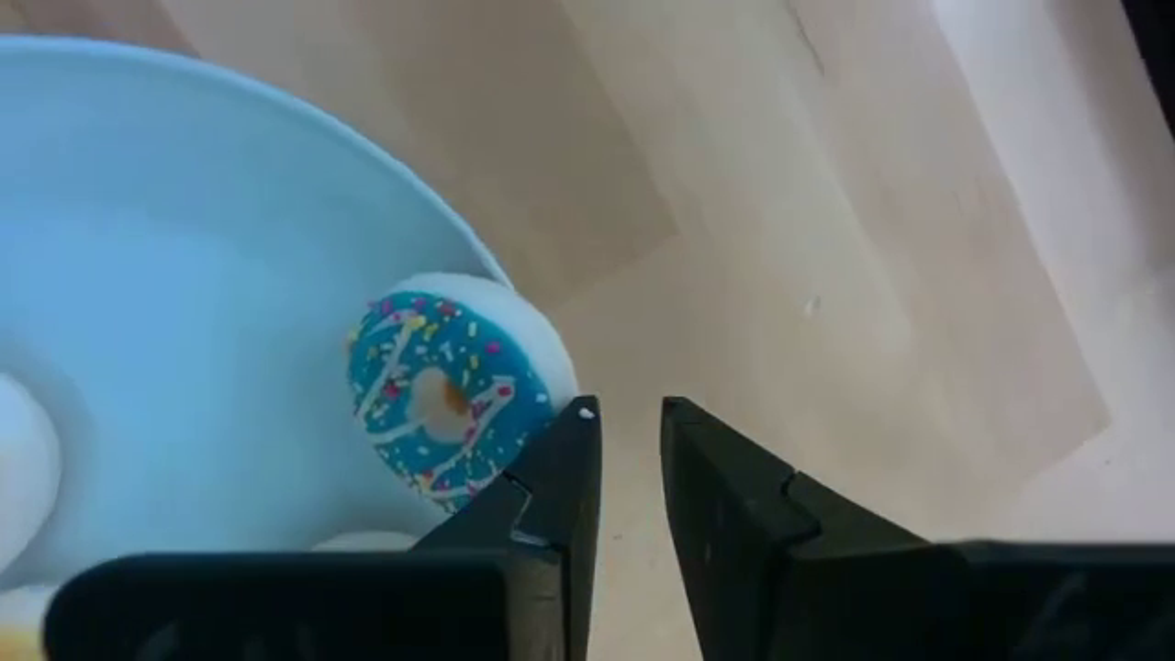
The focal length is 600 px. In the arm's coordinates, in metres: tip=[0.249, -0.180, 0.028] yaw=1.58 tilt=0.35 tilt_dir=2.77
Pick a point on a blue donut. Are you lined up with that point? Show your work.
Blue donut: pixel (445, 403)
Spot straight below the gripper: (605, 397)
Offset right in the image ≈ -0.036 m
Offset up in the image ≈ 0.004 m
Image right, in the arm's axes = (cos(yaw), sin(yaw)) = (cos(1.58), sin(1.58)) = (-0.009, 1.000)
Image up, in the arm's axes = (-sin(yaw), cos(yaw)) = (-1.000, -0.009)
Move = offset right * image right + offset up * image up = -0.036 * (-0.009, 1.000) + 0.004 * (-1.000, -0.009) = (-0.004, -0.036) m
Target = tip + move = (0.249, -0.180) + (-0.004, -0.036) = (0.245, -0.216) m
Distance to move = sqrt((-0.004)^2 + (-0.036)^2) = 0.036 m
Lined up (within 0.02 m)? 0.036 >= 0.02, so no
